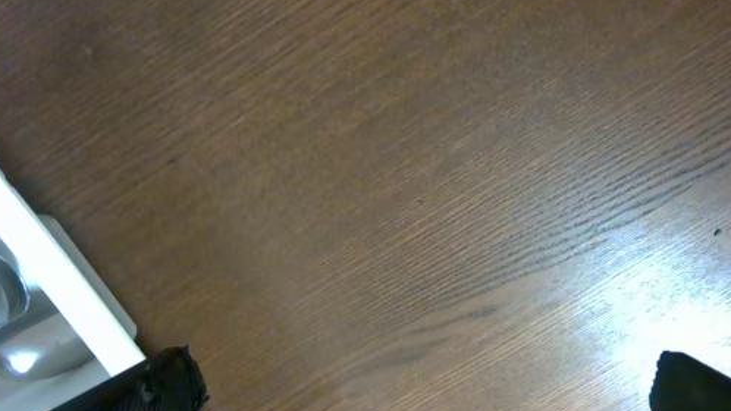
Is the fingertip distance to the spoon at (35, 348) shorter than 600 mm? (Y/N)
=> Y.
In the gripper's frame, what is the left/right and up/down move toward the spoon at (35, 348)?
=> Left 203 mm, down 103 mm.
